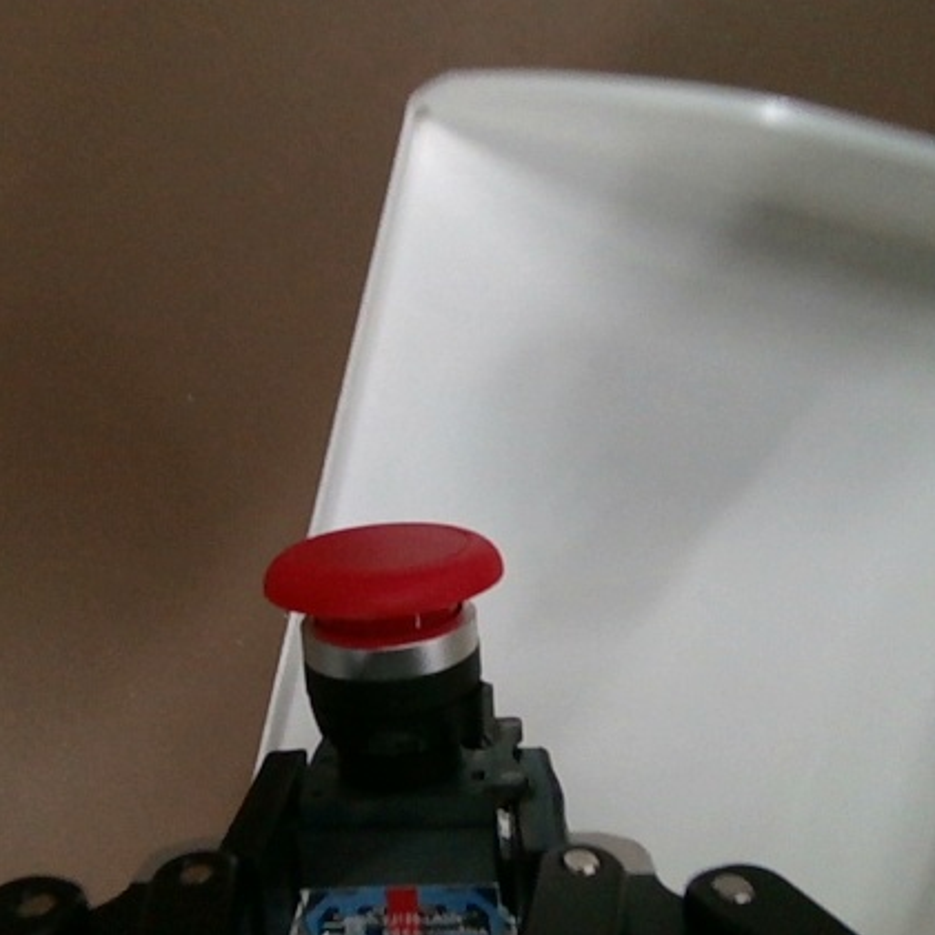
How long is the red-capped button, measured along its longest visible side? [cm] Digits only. 3.7
